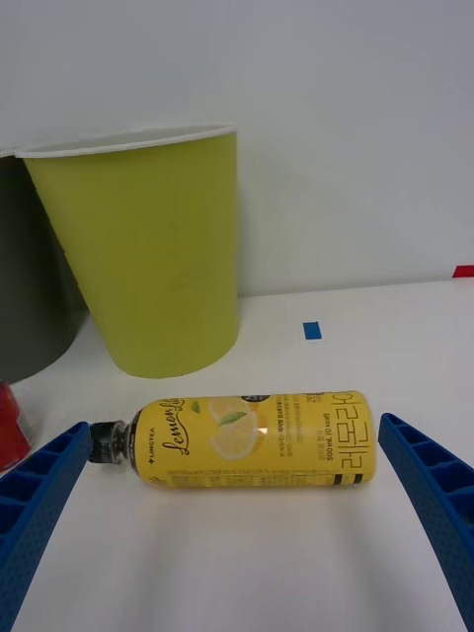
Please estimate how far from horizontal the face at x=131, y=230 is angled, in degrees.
approx. 82°

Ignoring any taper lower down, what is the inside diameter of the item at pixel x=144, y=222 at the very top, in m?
approx. 0.190 m

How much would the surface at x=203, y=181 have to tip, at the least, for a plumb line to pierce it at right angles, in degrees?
approx. 81°

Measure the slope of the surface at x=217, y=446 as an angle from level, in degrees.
approx. 47°

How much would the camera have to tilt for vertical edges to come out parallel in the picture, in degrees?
approx. 30°

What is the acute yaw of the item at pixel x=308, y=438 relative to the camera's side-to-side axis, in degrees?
approx. 3°

